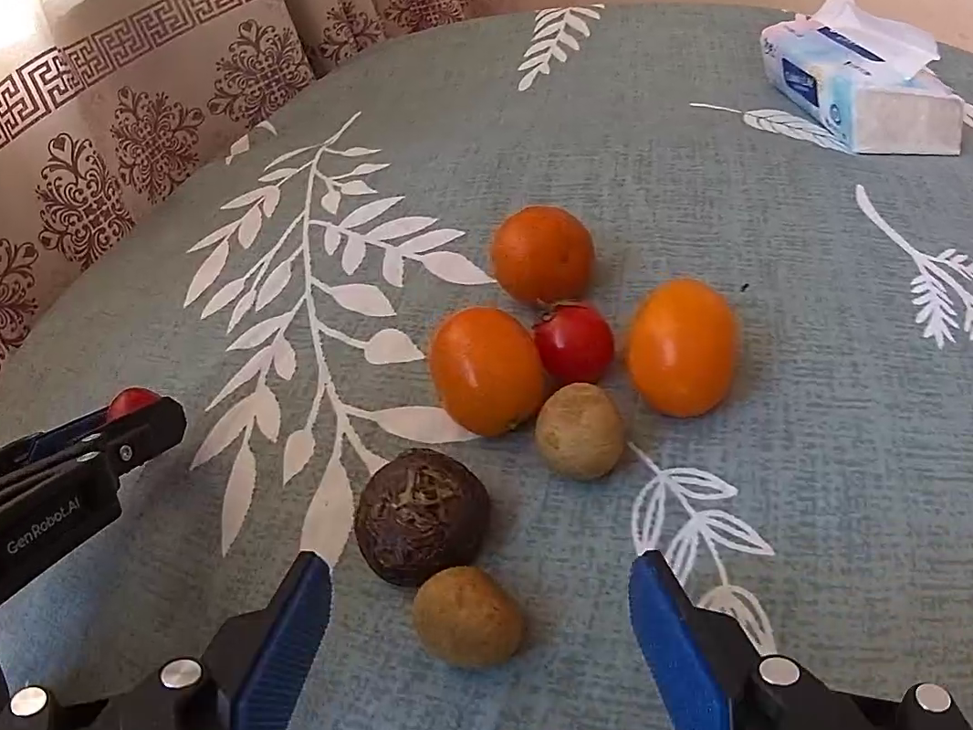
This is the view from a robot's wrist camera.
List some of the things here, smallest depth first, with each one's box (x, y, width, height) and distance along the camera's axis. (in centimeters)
small brown potato: [413, 566, 112, 102], 12.6 cm
dark brown dried fruit: [354, 449, 136, 138], 14.7 cm
small brown potato: [535, 383, 90, 98], 15.0 cm
orange fruit: [625, 280, 114, 138], 15.2 cm
orange fruit: [428, 307, 117, 130], 16.5 cm
orange fruit: [490, 206, 104, 98], 19.3 cm
tissue pack: [761, 18, 203, 136], 20.7 cm

